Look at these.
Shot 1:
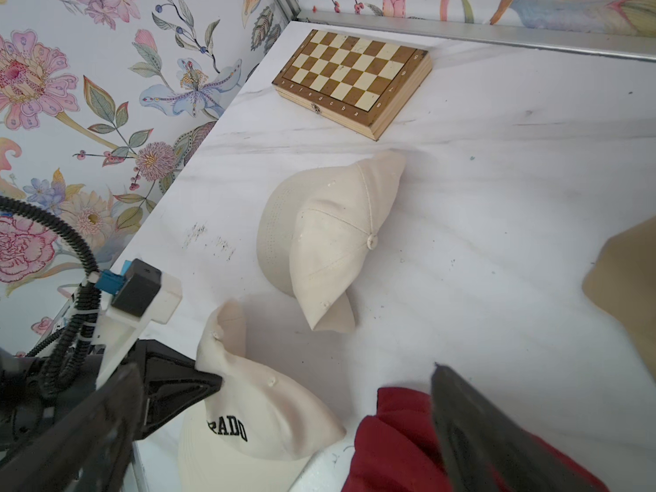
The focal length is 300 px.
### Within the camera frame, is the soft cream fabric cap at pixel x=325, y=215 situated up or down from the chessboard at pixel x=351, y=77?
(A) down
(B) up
(A) down

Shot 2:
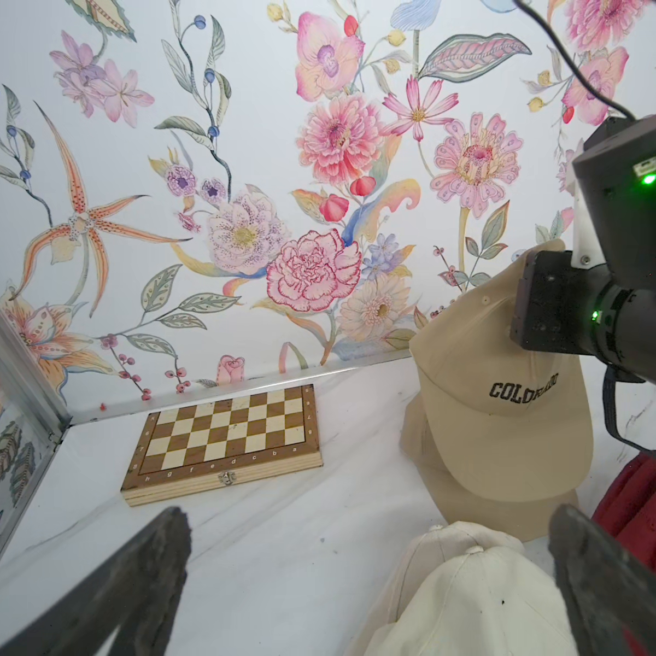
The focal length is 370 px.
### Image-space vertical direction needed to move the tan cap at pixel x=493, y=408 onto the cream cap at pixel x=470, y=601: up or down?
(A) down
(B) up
(A) down

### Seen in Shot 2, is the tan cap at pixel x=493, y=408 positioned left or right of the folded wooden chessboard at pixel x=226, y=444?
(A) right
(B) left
(A) right

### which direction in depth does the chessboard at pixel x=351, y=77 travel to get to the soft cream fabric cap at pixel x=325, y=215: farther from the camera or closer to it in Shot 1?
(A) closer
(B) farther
(A) closer

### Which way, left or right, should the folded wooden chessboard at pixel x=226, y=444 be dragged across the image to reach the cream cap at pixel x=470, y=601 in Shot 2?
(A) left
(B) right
(B) right

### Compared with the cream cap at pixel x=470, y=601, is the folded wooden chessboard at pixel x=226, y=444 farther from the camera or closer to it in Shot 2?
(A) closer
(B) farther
(B) farther

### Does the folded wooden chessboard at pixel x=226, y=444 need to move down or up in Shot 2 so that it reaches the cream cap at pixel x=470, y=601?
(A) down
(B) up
(A) down

